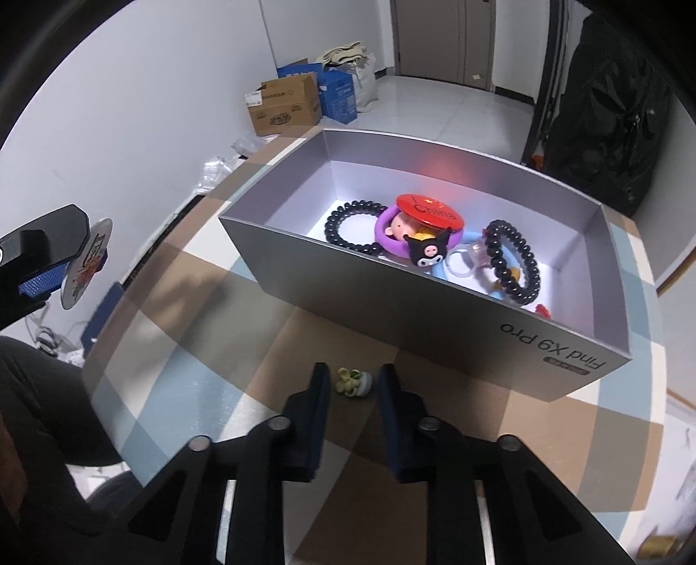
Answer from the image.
<question>Of the two, the checked tablecloth at <182, 313> and the spot at pixel <403, 515>, which is closest to the camera?</question>
<answer>The spot at pixel <403, 515>.</answer>
<question>The small green-and-yellow charm at <353, 381> and the spot at pixel <507, 108>: which one is nearer to the camera?</question>
<answer>Closer: the small green-and-yellow charm at <353, 381></answer>
<question>checking depth order, the open grey box at <435, 313> or the black cartoon charm at <428, 252> nearer the camera?</question>
<answer>That's the open grey box.</answer>
